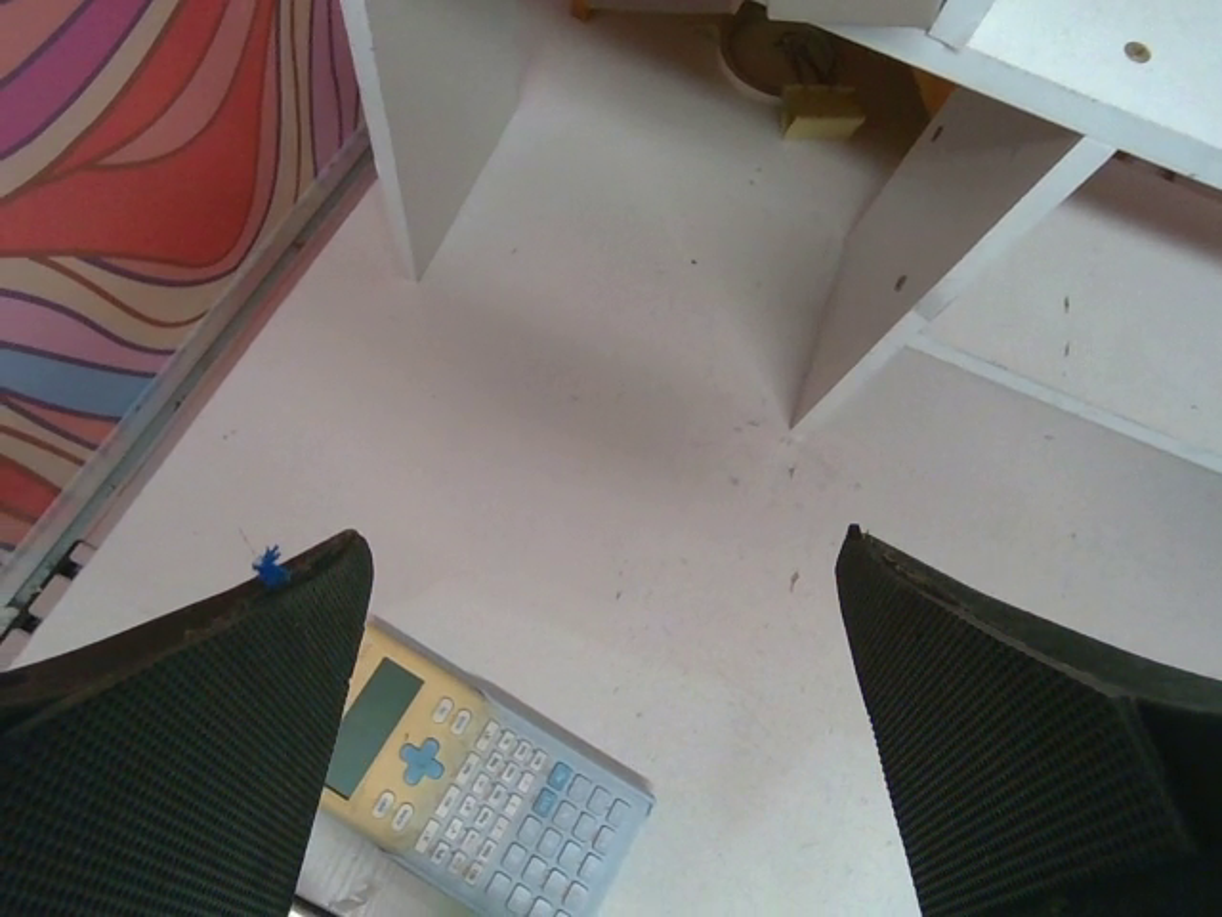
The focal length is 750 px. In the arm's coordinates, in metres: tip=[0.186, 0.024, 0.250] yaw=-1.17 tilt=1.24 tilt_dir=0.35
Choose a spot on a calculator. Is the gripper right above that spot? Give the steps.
Calculator: at (489, 801)
Spot straight below the gripper: (534, 664)
Offset right in the image ≈ -0.020 m
Offset up in the image ≈ -0.062 m
Image right, in the arm's axes = (cos(yaw), sin(yaw)) = (cos(-1.17), sin(-1.17)) = (0.390, -0.921)
Image up, in the arm's axes = (-sin(yaw), cos(yaw)) = (0.921, 0.390)
Move = offset right × image right + offset up × image up = -0.020 × (0.390, -0.921) + (-0.062) × (0.921, 0.390) = (-0.065, -0.006) m
New position = tip + move = (0.186, 0.024) + (-0.065, -0.006) = (0.121, 0.018) m
Length of the move = √((-0.065)² + (-0.006)²) = 0.065 m
Lined up (within 0.02 m)? 0.065 ≥ 0.02, so no
